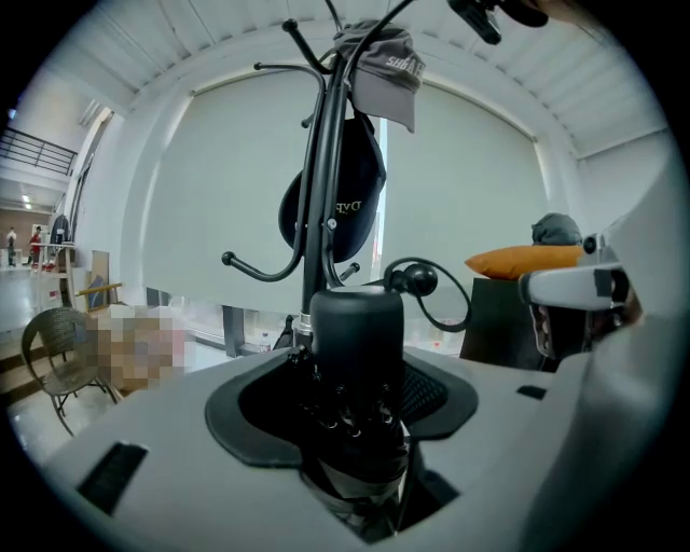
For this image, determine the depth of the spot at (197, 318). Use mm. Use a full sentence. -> The estimated depth of the spot at (197, 318) from the camera is 890 millimetres.
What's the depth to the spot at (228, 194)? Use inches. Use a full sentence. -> Relative to the camera, the spot at (228, 194) sits at a depth of 30.4 inches.
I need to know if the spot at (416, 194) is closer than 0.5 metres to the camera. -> nope
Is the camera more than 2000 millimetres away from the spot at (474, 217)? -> nope
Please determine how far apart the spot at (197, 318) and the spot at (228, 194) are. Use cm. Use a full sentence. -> The actual distance between the spot at (197, 318) and the spot at (228, 194) is close to 86.1 centimetres.
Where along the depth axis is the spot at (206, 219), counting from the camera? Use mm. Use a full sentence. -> The spot at (206, 219) has a depth from the camera of 775 millimetres.
